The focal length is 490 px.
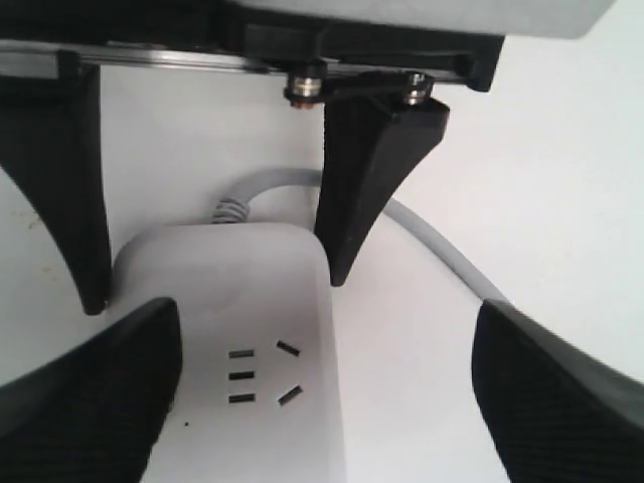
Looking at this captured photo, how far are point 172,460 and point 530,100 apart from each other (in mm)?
211

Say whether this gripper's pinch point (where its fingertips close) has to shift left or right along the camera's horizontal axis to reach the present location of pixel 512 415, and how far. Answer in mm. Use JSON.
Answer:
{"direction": "right", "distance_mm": 36}

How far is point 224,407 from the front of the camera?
0.146 m

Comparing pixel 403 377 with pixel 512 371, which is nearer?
pixel 512 371

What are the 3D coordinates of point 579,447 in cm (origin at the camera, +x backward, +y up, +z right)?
(-7.5, -3.4, 3.9)

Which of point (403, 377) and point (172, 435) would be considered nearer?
point (172, 435)

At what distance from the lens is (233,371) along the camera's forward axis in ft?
0.491

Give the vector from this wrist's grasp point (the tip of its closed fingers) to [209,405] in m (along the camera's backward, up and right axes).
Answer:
(-0.026, -0.020, -0.034)

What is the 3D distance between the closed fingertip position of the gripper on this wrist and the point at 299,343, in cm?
3.6

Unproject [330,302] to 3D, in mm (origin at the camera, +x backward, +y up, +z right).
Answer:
(-163, -26, 3)

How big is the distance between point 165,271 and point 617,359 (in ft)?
0.563

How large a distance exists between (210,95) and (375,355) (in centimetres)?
12.9

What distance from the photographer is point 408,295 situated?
19.4 centimetres

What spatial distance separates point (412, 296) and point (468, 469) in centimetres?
6.2

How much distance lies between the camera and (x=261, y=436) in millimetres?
144

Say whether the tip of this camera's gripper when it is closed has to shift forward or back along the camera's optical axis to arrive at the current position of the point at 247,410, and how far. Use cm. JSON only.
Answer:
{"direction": "forward", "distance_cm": 2.6}

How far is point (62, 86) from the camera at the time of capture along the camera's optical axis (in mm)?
119

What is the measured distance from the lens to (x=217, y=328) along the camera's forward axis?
154mm

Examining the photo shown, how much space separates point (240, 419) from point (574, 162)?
0.180m

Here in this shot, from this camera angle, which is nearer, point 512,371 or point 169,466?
point 512,371

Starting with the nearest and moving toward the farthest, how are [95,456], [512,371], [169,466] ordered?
[95,456]
[512,371]
[169,466]

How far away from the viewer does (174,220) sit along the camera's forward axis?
0.194 meters

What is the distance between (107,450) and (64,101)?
7.9 cm

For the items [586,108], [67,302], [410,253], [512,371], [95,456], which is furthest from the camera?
[586,108]

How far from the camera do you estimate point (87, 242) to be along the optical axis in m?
0.138

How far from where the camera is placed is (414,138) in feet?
0.482

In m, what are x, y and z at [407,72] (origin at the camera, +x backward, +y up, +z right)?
(-0.145, 0.044, 0.025)
